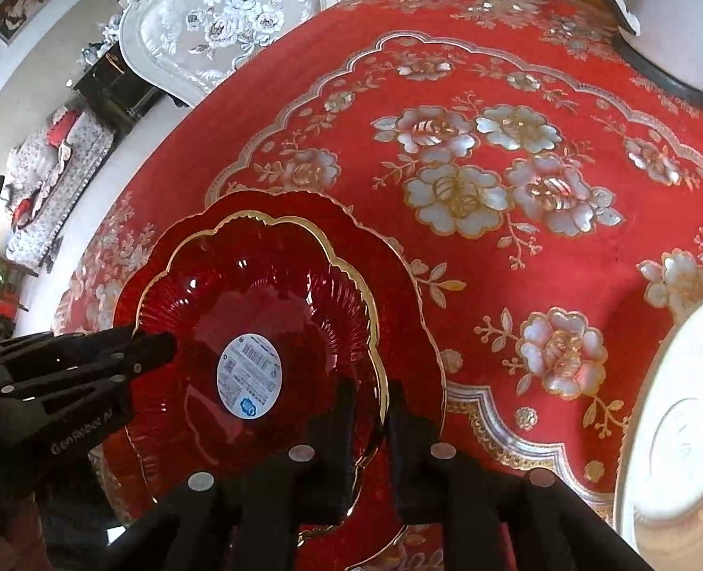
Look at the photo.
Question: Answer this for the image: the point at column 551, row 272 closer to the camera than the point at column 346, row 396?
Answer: No

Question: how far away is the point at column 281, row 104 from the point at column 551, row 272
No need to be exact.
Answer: 269 millimetres

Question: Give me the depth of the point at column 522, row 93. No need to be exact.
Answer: 199 millimetres

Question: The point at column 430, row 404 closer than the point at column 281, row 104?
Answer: Yes

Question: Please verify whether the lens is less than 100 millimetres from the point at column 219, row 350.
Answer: No

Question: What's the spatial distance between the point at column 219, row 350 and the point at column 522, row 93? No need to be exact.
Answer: 278 millimetres

